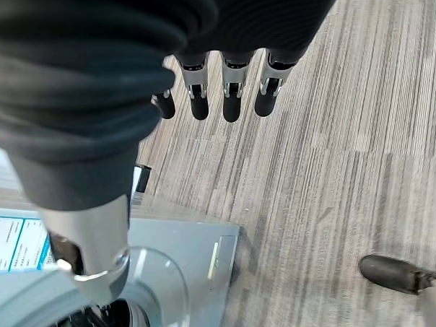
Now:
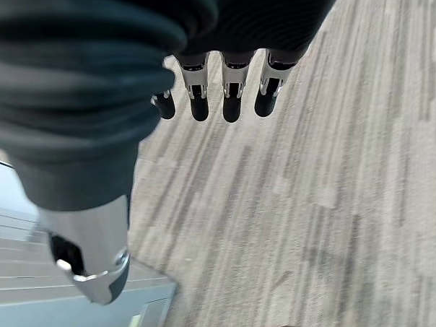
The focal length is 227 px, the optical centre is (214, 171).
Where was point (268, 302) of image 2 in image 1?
[314, 232]
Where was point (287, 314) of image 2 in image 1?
[331, 239]
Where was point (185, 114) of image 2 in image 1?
hidden
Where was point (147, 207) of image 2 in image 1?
[209, 175]
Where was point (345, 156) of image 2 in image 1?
[376, 103]
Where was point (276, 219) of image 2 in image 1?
[316, 168]
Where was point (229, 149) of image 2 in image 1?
[269, 116]
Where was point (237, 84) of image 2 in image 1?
on the gripper
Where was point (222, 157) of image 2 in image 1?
[264, 124]
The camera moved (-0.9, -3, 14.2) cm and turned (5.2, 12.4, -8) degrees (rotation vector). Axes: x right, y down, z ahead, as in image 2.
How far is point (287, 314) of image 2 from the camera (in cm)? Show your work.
Same point in image 1: (331, 239)
Lens distortion: small
With the camera's turn undone = (331, 239) rotated by (-5.2, -12.4, 8) degrees = (266, 268)
Parallax in y = 268 - 314 = -46 px
Pixels from centre = 268 - 171 = 97 px
Depth = (focal length * move down - pixels from centre * move ahead) / parallax = (227 * (-3) - 97 * 14.2) / (-46) = (-681 - 1377.4) / (-46) = -2058.4 / (-46) = 44.7 cm
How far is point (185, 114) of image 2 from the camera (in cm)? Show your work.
Same point in image 1: hidden, so can't triangulate
Depth by eye: about 72.9 cm
